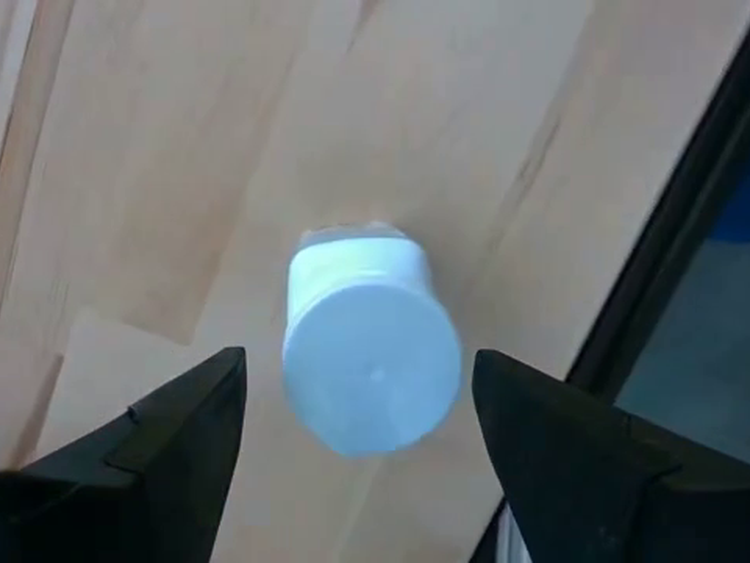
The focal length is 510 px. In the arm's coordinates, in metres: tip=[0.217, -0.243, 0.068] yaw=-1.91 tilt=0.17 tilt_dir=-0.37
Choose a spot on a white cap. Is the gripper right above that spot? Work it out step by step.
White cap: pixel (371, 351)
Spot straight below the gripper: (370, 374)
Error right in the image: about 0.000 m
Error up in the image: about 0.005 m
Image right, in the arm's axes = (cos(yaw), sin(yaw)) = (cos(-1.91), sin(-1.91)) = (-0.333, -0.943)
Image up, in the arm's axes = (-sin(yaw), cos(yaw)) = (0.943, -0.333)
Move = error right * image right + error up * image up = 0.000 * (-0.333, -0.943) + 0.005 * (0.943, -0.333) = (0.005, -0.002) m
New position = tip + move = (0.217, -0.243) + (0.005, -0.002) = (0.222, -0.245) m
Length of the move = sqrt(0.005^2 + (-0.002)^2) = 0.005 m
Lined up (within 0.02 m)? 0.005 < 0.02, so yes
